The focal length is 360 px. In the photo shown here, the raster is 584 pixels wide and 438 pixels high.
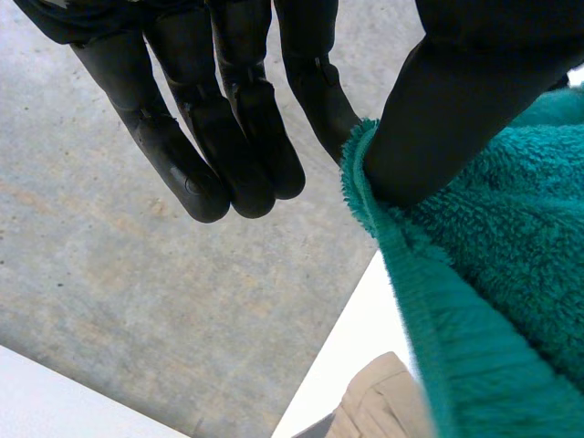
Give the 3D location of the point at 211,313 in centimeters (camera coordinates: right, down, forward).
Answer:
(-15.0, 16.9, 66.0)

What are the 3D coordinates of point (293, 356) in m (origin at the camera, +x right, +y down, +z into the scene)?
(0.001, 0.262, 0.698)

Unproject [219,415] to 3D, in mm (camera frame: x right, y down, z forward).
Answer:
(-136, 359, 659)

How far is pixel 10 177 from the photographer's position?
579 mm

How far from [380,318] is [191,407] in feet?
1.24

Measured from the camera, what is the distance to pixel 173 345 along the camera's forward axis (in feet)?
2.10

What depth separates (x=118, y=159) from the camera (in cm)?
62.2

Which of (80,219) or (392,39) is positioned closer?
(80,219)

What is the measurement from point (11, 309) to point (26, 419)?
173mm

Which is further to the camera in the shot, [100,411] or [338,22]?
[338,22]

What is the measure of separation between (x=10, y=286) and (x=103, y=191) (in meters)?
0.21

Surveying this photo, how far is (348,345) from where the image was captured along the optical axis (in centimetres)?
63.2

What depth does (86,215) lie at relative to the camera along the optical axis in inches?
23.95

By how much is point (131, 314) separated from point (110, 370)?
0.10 m

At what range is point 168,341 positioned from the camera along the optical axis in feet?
2.10

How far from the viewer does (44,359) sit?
0.59m

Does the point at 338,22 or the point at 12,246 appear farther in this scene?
the point at 338,22

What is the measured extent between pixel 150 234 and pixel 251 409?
14.92 inches

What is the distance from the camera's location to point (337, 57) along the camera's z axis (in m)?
0.73

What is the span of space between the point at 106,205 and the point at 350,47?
0.57 metres

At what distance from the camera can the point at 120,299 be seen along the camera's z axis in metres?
0.62
